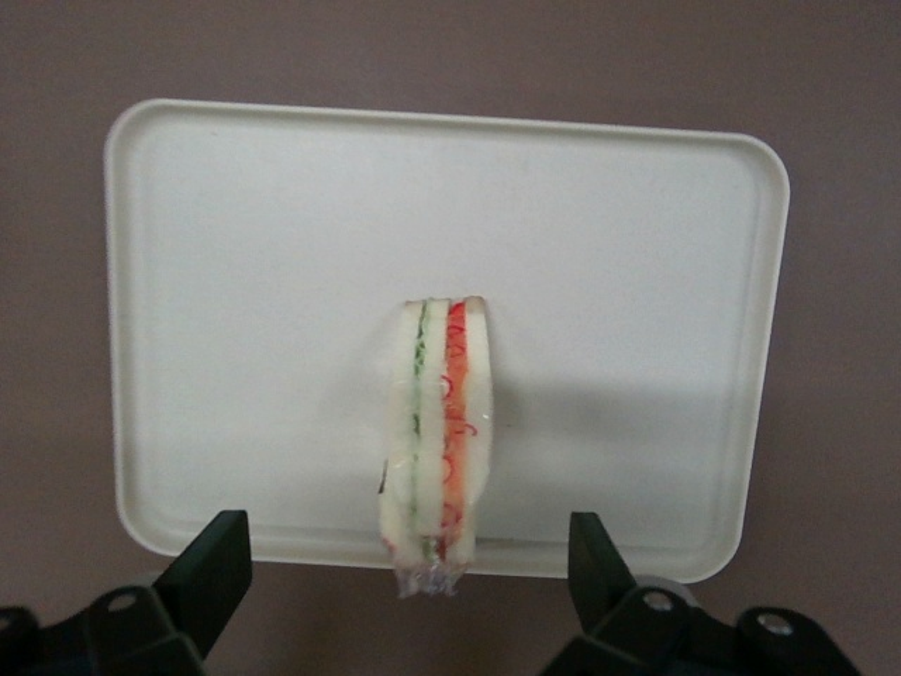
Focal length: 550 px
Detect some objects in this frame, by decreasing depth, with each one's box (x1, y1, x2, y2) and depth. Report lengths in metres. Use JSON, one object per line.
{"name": "white tray", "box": [106, 100, 788, 582], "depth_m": 0.317}
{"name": "wrapped sandwich", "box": [379, 297, 493, 597], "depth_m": 0.247}

